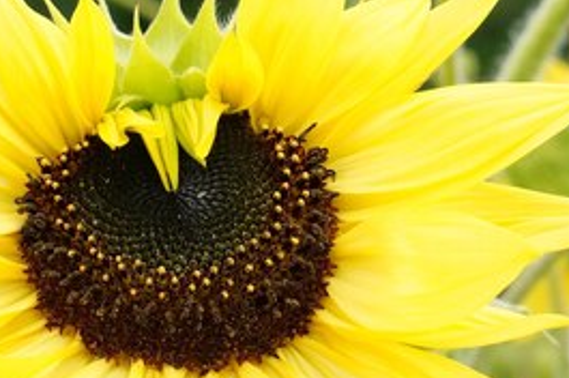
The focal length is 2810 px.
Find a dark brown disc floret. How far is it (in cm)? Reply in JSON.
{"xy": [183, 248], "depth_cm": 66.7}
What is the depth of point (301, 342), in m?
0.647
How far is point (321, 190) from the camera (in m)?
0.659
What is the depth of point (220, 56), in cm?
64.7
